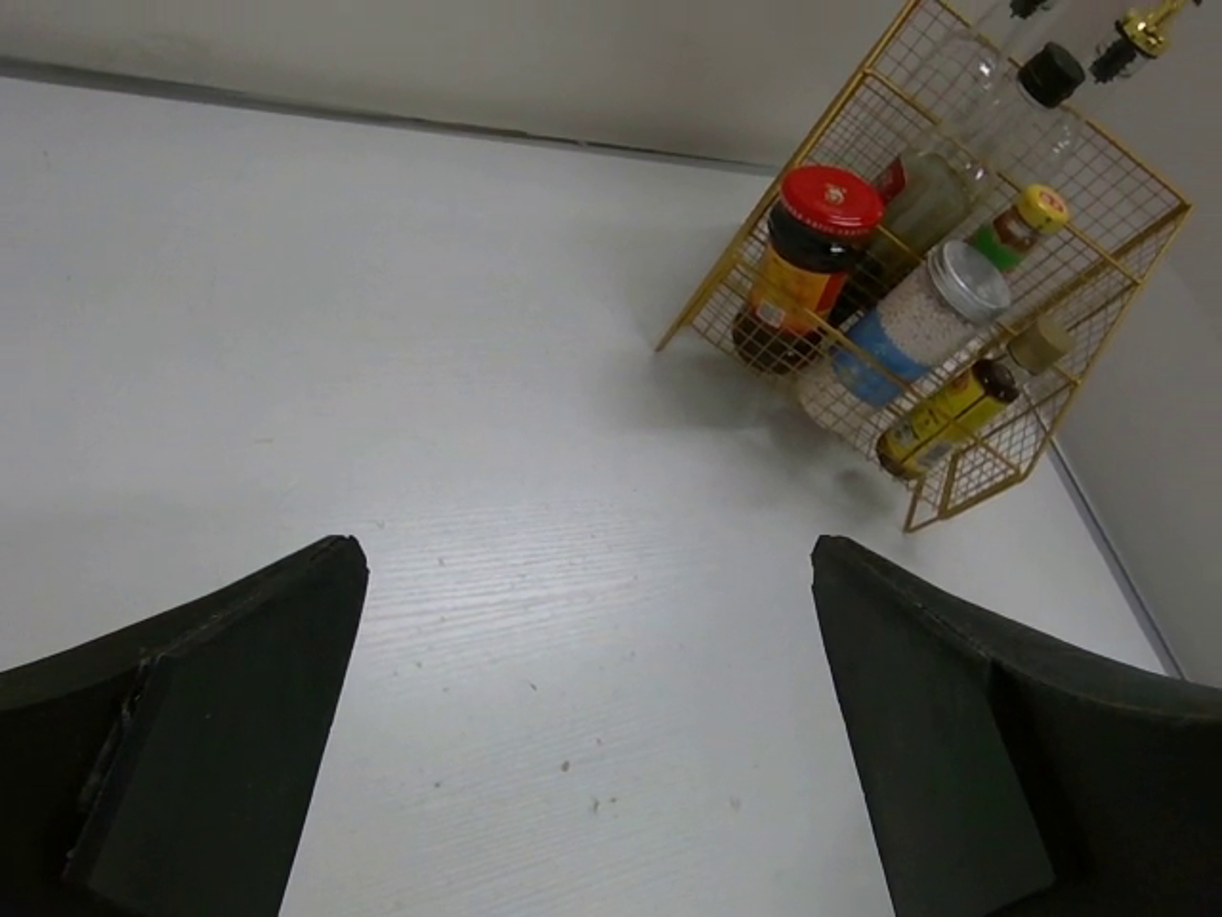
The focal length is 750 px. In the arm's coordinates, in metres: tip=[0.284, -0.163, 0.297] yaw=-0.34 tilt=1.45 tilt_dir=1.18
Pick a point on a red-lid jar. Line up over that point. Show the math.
Red-lid jar: pixel (825, 214)
Spot straight below the gripper: (388, 777)
Error right in the picture ≈ 0.186 m
Error up in the picture ≈ 0.300 m
Picture right, in the arm's axes = (cos(yaw), sin(yaw)) = (cos(-0.34), sin(-0.34)) = (0.943, -0.333)
Picture up, in the arm's axes = (-sin(yaw), cos(yaw)) = (0.333, 0.943)
Move = error right · picture right + error up · picture up = 0.186 · (0.943, -0.333) + 0.300 · (0.333, 0.943) = (0.275, 0.221) m
Target = tip + move = (0.284, -0.163) + (0.275, 0.221) = (0.559, 0.058) m
Distance to move = √(0.275² + 0.221²) = 0.353 m
Already lined up (within 0.02 m)? 0.353 ≥ 0.02, so no
